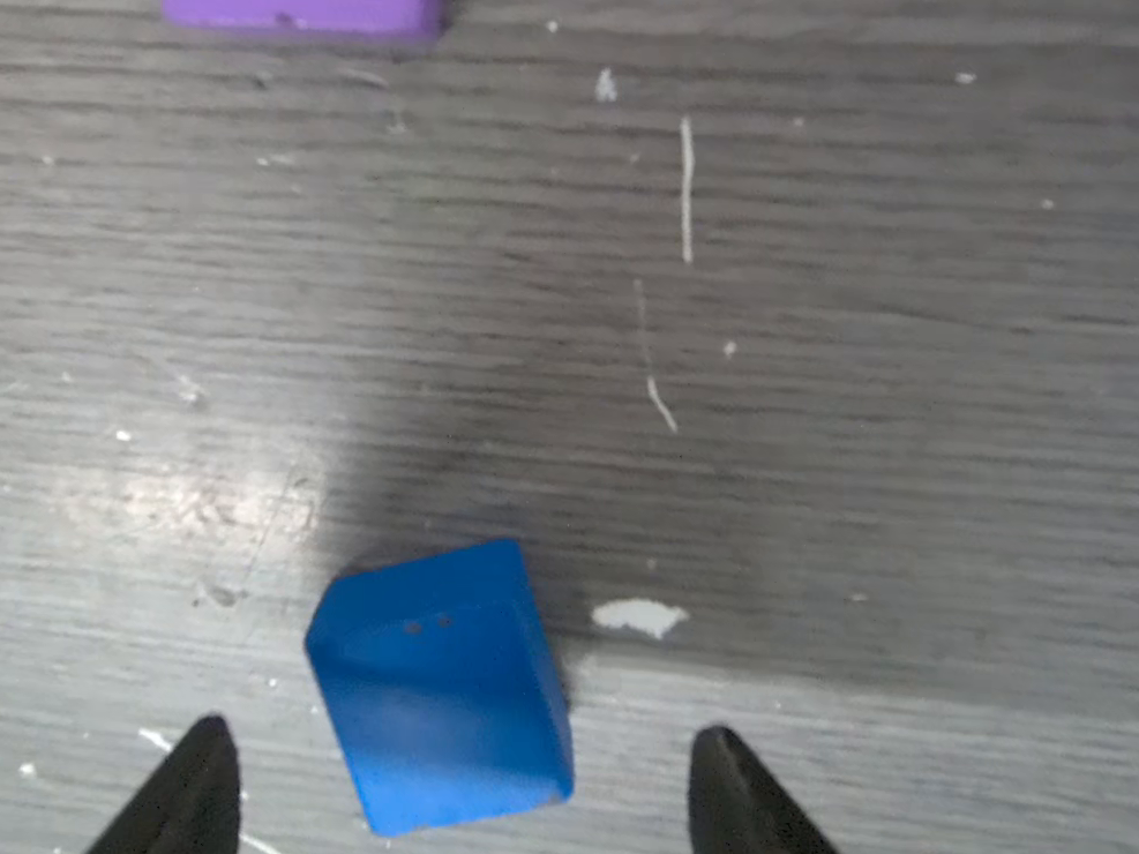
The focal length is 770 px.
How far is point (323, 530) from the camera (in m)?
0.11
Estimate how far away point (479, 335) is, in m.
0.10
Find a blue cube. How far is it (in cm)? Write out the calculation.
Pixel: (422, 643)
Edges: (332, 721), (553, 661)
Size in the image = √((553 - 332)² + (721 - 661)²) = 229 px
Actual size ≈ 3.0 cm
Depth = focal length · actual size / size in the image = 770 · 3.0 / 229 = 10.1 cm
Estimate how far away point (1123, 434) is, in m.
0.10
